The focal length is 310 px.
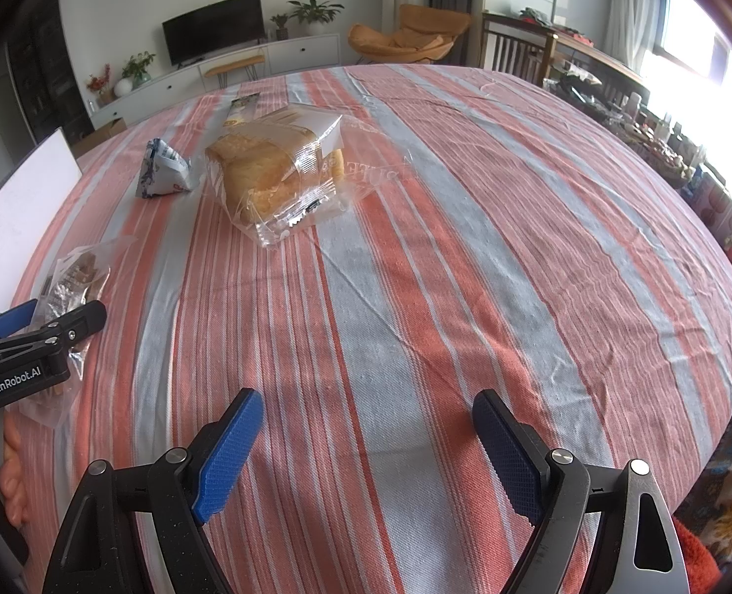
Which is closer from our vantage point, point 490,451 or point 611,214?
point 490,451

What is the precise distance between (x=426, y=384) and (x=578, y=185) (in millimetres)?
240

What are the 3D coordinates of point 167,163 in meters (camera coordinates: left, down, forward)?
(0.159, -0.110, 0.190)

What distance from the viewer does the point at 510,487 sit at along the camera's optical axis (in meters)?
0.071

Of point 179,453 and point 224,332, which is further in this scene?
point 224,332

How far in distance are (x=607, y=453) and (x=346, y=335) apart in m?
0.138

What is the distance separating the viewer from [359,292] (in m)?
0.146

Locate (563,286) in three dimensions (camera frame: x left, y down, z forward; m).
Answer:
(-0.113, -0.007, 0.148)

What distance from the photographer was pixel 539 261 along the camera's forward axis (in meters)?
0.159

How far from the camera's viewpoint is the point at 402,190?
0.640 ft

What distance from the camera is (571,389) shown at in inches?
4.47

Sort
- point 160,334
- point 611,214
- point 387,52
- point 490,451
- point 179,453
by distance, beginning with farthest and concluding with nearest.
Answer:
point 387,52 > point 611,214 > point 160,334 > point 490,451 > point 179,453

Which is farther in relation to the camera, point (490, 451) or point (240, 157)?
point (240, 157)

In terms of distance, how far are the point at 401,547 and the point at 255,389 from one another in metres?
0.086

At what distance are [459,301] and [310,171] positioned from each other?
0.351 feet

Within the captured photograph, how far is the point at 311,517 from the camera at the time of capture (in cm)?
8.8

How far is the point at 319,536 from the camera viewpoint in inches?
3.29

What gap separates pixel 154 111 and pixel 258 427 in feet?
9.630

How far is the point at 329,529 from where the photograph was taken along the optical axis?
0.086 metres

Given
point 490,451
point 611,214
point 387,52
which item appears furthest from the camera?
point 387,52

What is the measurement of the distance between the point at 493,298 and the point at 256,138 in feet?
0.526

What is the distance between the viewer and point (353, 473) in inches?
3.88

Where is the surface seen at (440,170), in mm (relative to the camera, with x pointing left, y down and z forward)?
(-57, -97, 212)
